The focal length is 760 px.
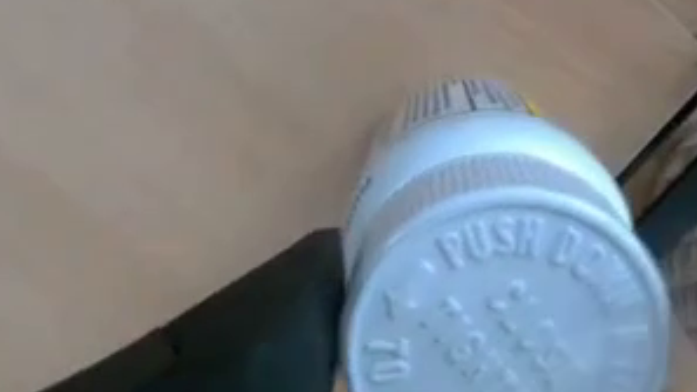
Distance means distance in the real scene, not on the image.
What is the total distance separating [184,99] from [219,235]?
3.5 cm

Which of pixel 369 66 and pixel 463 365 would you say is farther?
pixel 369 66

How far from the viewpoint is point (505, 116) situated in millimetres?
115

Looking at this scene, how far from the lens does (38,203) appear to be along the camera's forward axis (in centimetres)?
20.0

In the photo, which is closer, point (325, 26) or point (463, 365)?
point (463, 365)

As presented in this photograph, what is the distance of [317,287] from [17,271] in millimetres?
136

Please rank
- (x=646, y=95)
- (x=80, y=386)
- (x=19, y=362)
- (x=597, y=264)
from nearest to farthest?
(x=80, y=386)
(x=597, y=264)
(x=646, y=95)
(x=19, y=362)

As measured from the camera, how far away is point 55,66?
0.620 feet

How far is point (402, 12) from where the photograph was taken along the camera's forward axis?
180 millimetres

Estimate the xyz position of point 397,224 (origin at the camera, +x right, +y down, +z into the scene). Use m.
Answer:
(0.006, 0.003, 0.094)

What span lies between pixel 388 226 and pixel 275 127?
10.0 centimetres

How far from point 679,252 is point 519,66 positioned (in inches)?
5.30

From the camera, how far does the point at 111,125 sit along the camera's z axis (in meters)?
0.193

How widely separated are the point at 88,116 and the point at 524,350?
135 mm

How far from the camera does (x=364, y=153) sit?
19.1cm

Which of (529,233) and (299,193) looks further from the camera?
(299,193)

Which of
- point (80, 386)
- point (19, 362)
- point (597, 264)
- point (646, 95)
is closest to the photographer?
point (80, 386)

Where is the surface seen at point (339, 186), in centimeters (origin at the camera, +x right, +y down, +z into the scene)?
(-0.2, -0.3, 19.3)

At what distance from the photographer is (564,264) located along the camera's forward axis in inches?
3.55

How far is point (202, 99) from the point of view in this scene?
0.190 meters

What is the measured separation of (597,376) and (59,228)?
0.148 m

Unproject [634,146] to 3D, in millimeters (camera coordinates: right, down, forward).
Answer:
(72, -12, 183)

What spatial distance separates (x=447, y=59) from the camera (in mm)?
183
